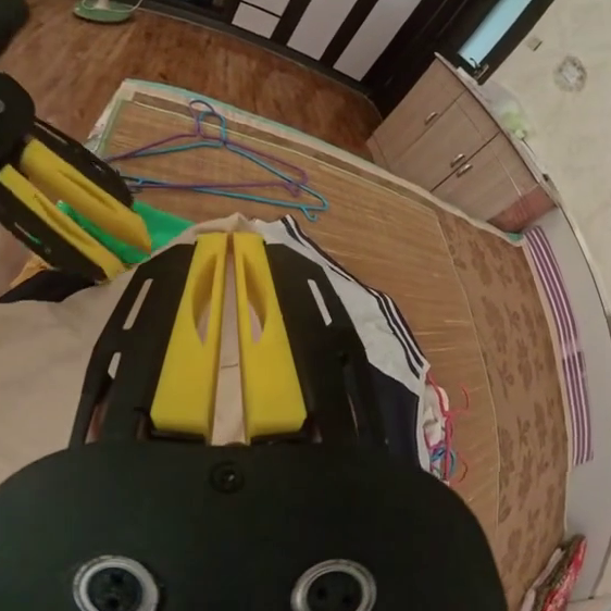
[request] From where this photo was taken, how far away is the spot at pixel [426, 12] in centimetres?
[reply] 174.6 cm or so.
[request] Which is further off, the spot at pixel [438, 361] or the spot at pixel [84, 115]?
[reply] It would be the spot at pixel [84, 115].
[request] How far is it from the spot at pixel [426, 55] over to the spot at pixel [133, 35] in centimetres?
[reply] Around 236.0 cm.
[request] Estimate the extra distance from the camera to the spot at pixel [133, 35] compared with the spot at pixel [283, 323]. Report lengths in centimetres.
[reply] The spot at pixel [133, 35] is farther by 112.7 cm.
[request] is the spot at pixel [456, 376] further away than 30 cm from cam
[reply] yep
